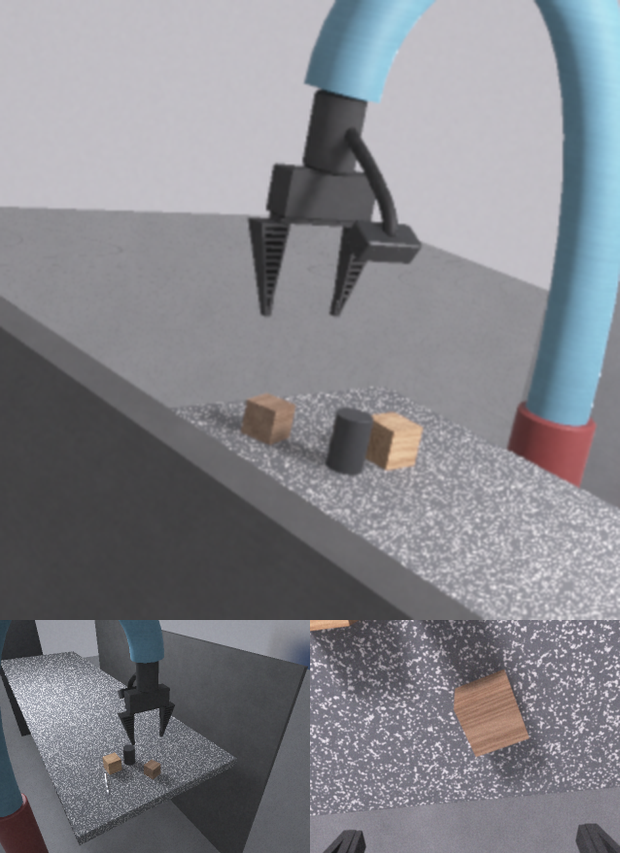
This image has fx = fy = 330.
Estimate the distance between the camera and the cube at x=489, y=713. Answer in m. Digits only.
0.192
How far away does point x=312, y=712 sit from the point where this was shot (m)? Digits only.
0.230
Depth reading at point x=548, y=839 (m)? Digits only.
1.453
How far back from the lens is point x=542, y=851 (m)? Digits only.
1.488
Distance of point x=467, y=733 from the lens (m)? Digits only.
0.198
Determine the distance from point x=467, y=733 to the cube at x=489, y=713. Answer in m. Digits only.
0.018
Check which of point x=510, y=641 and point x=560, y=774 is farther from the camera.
point x=560, y=774
